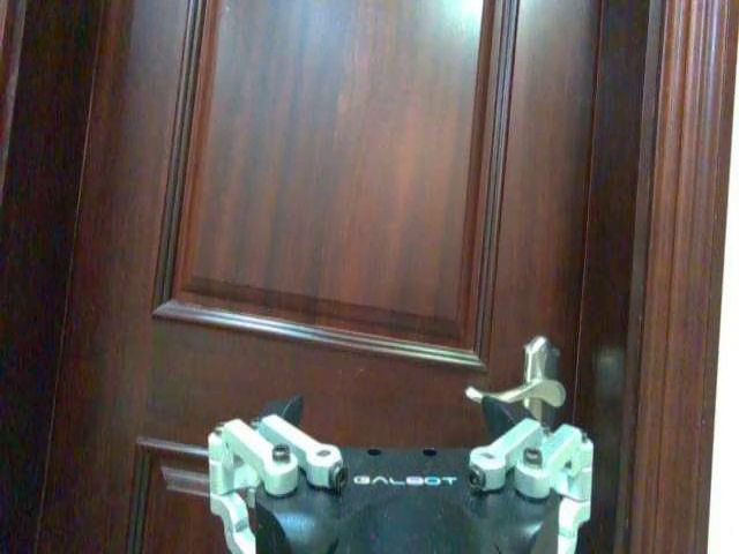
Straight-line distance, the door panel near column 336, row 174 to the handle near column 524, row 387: 29.8cm.
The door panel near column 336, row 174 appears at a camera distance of 48.5cm.
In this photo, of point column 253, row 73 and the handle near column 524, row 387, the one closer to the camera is the handle near column 524, row 387.
